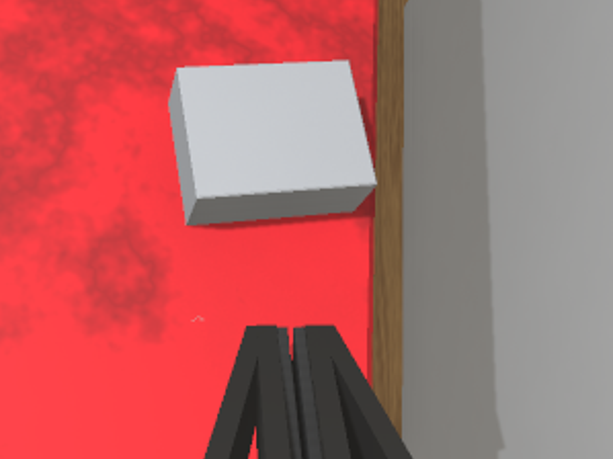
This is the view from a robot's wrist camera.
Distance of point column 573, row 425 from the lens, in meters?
0.654 meters.
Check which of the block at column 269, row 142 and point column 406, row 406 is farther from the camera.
Point column 406, row 406.
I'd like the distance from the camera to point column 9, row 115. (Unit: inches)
7.8 inches.
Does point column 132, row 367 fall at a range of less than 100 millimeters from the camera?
No.
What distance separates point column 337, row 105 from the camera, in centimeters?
20.1 centimeters.
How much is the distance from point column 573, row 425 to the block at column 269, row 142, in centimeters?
53.2 centimeters.
